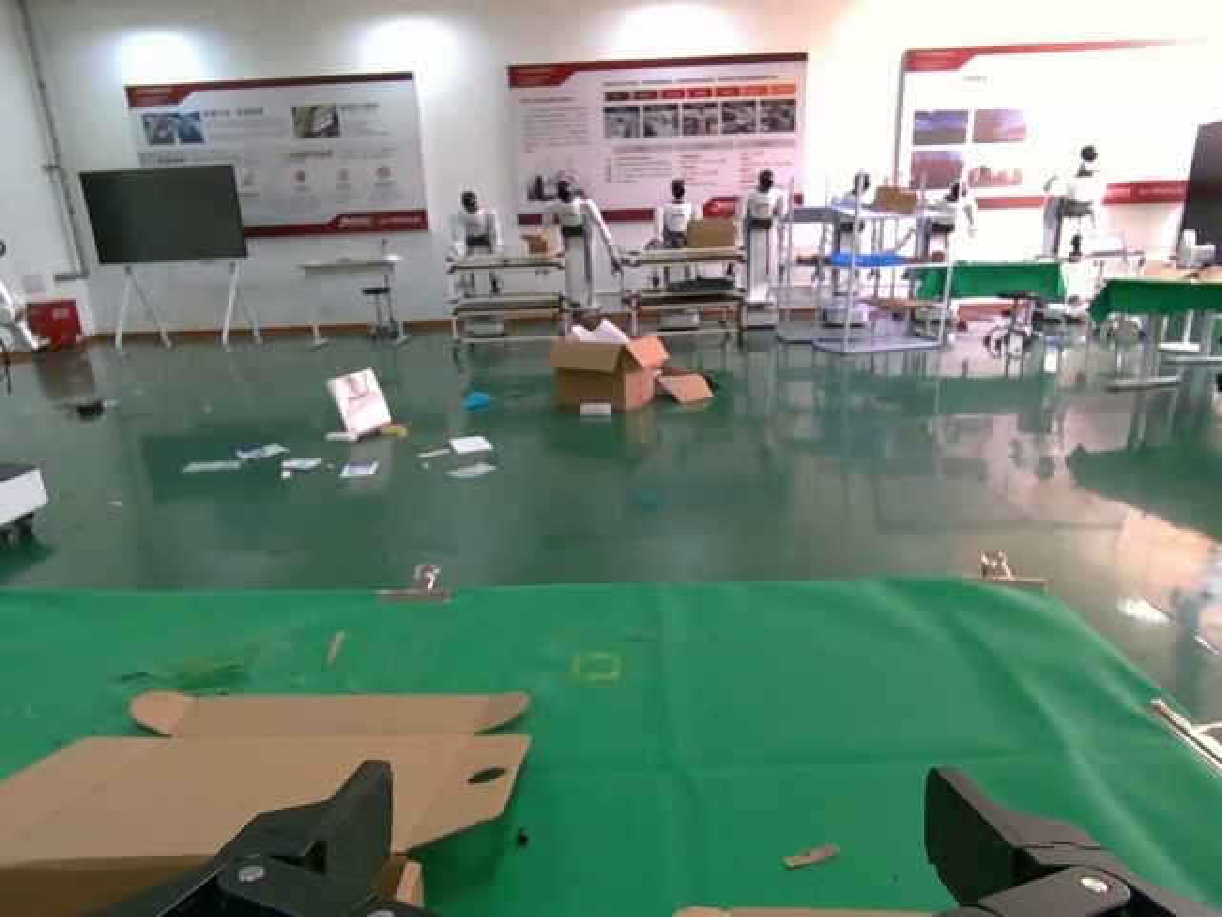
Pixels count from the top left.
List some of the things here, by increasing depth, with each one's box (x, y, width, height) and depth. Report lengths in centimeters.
1. open cardboard box: [0, 692, 531, 225], 42.0 cm
2. metal binder clip: [378, 564, 73, 38], 80.2 cm
3. white paper bag: [327, 369, 64, 67], 410.3 cm
4. white humanoid robot: [1041, 145, 65, 113], 621.6 cm
5. white humanoid robot: [916, 180, 60, 78], 637.0 cm
6. black television screen: [80, 164, 168, 100], 646.0 cm
7. red box: [27, 300, 55, 50], 646.6 cm
8. white humanoid robot: [735, 168, 52, 141], 681.4 cm
9. white humanoid robot: [653, 178, 50, 107], 685.8 cm
10. white humanoid robot: [451, 191, 55, 105], 689.8 cm
11. white humanoid robot: [542, 180, 77, 128], 692.2 cm
12. black stool: [363, 285, 44, 57], 720.4 cm

